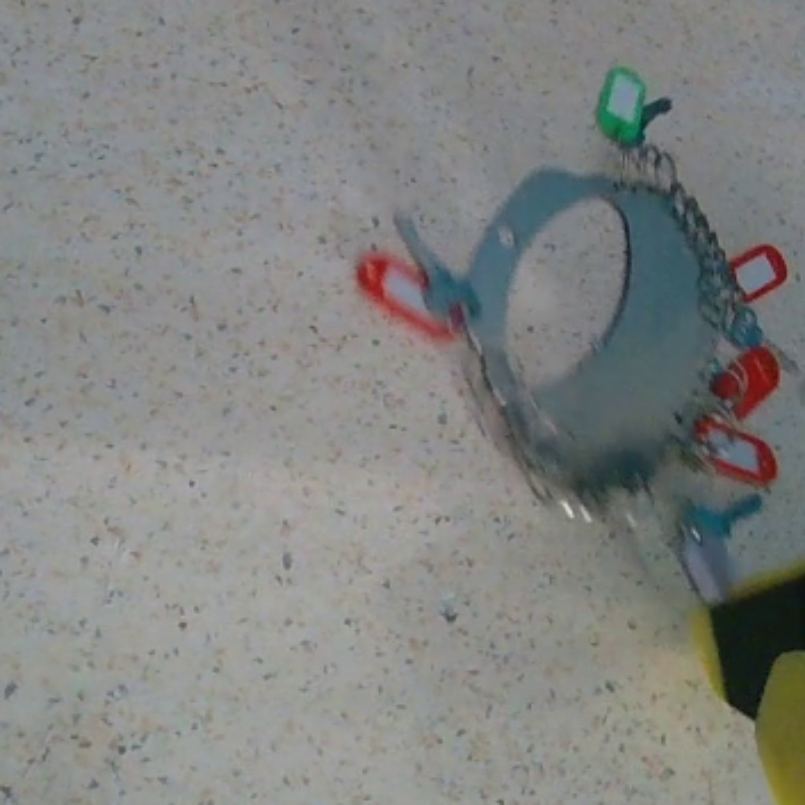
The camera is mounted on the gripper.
Which horizontal direction in the camera image points from the reddish tag at pixel <391, 283> toward the red tag at pixel <735, 454>: right or left? Return JSON.

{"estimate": "right"}

If this picture were projected onto a screen, which side would the green tag at pixel <623, 94> be on for the audience in front: right or left? Return JSON.

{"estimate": "right"}

Which should a helper touch first if told to work through the objects from right to left in this photo, the reddish tag at pixel <391, 283> or the red tag at pixel <735, 454>? Return JSON.

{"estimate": "the red tag"}

Sorting the image centre and the green tag at pixel <623, 94> by x descending, which comes first, the centre or the object? Return JSON.

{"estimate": "the object"}

Suppose the gripper picks items starting from the bottom of the frame and working up. Which of the green tag at pixel <623, 94> or the reddish tag at pixel <391, 283> does it pick first? Return JSON.

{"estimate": "the reddish tag"}

